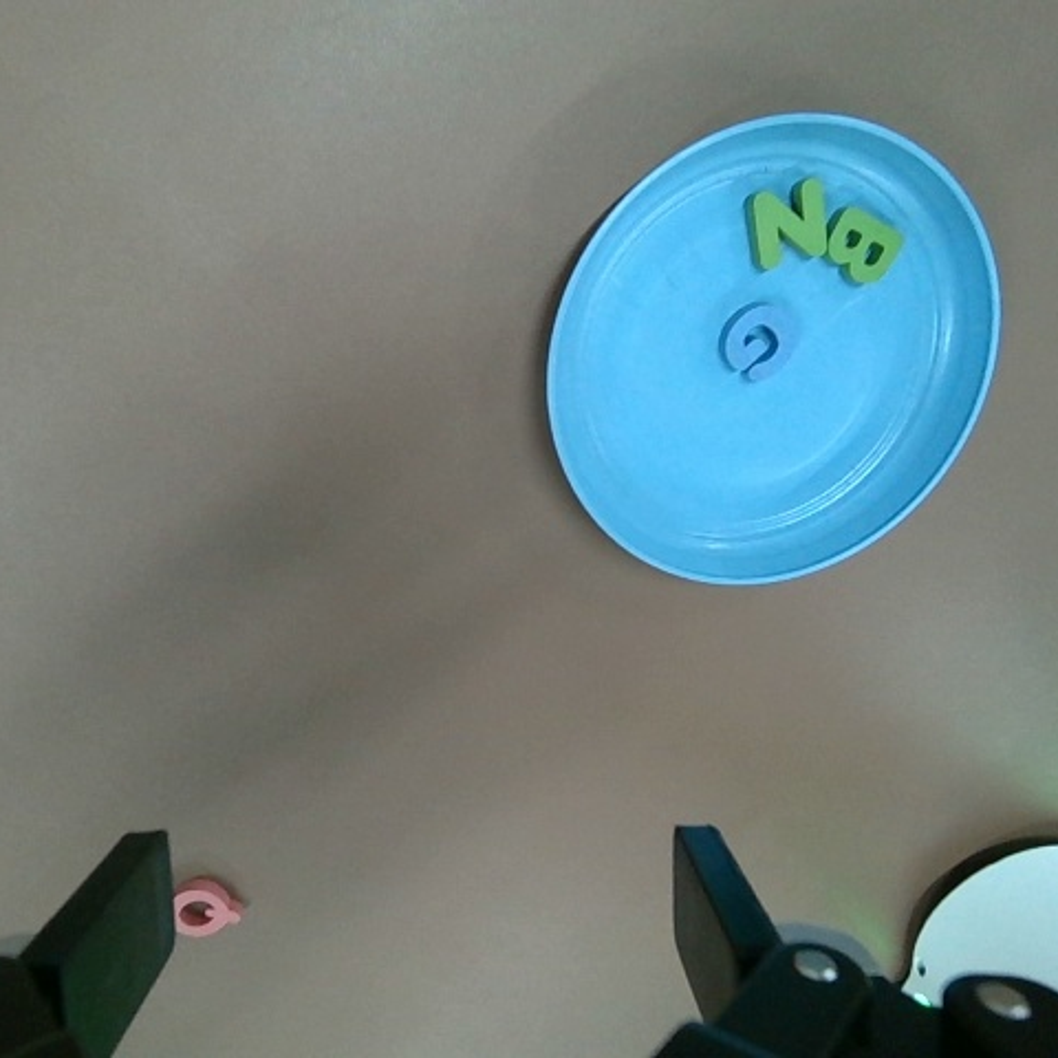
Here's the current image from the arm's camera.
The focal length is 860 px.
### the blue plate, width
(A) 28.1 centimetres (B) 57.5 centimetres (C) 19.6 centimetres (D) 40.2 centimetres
C

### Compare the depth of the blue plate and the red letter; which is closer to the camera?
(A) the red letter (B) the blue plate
B

